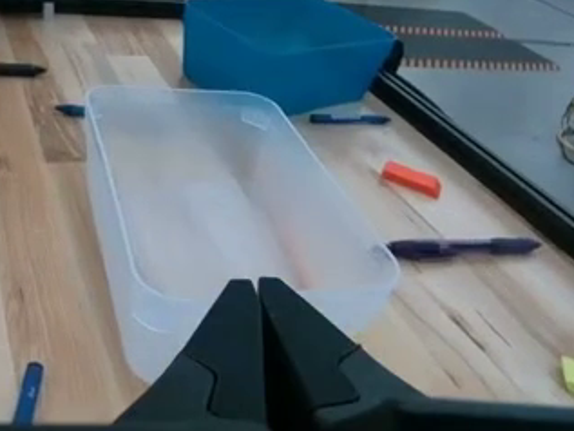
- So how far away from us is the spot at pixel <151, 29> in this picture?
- 62.8 cm
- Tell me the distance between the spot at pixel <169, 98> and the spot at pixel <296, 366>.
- 31.9 cm
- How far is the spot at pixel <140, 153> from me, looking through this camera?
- 38.6 cm
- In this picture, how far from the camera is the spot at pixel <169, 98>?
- 37.0 cm
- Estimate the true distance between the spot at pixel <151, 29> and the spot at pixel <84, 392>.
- 47.3 cm
